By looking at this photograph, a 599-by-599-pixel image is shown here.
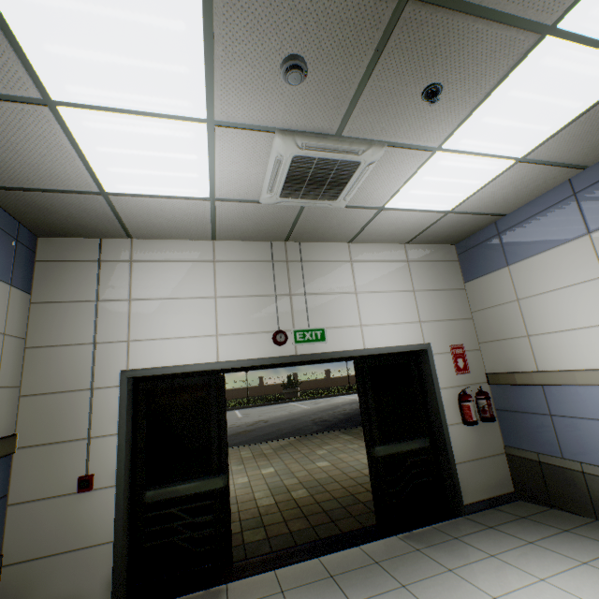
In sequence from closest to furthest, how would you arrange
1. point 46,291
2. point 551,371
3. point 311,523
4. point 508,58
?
point 508,58 < point 46,291 < point 551,371 < point 311,523

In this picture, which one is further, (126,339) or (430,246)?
(430,246)

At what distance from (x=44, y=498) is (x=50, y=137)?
331 cm

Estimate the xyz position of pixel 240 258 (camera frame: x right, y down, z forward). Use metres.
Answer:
(-0.82, -0.56, 4.11)

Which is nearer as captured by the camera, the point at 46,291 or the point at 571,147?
the point at 571,147

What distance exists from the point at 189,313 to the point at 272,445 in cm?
677

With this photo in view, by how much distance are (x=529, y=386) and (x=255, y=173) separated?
439 centimetres

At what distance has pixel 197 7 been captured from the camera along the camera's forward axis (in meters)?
1.53

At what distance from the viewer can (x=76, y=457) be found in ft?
10.2

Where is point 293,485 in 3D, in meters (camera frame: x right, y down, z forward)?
(-0.11, 3.49, 5.63)

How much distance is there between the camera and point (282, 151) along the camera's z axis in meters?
2.50

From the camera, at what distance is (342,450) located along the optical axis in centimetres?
767

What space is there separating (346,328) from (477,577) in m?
2.74

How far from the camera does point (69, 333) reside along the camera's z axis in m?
3.37

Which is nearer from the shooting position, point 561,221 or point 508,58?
point 508,58

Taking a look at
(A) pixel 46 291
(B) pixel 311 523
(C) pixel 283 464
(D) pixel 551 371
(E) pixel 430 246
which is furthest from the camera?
(C) pixel 283 464

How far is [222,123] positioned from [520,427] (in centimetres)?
515

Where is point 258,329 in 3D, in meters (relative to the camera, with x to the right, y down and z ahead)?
(-0.53, 0.40, 3.92)

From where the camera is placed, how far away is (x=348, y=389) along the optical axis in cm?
2536

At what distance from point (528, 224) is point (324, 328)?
3.03 m

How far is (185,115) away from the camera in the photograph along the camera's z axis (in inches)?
84.0

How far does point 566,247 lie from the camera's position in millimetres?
3541

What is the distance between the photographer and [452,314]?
4.78 metres
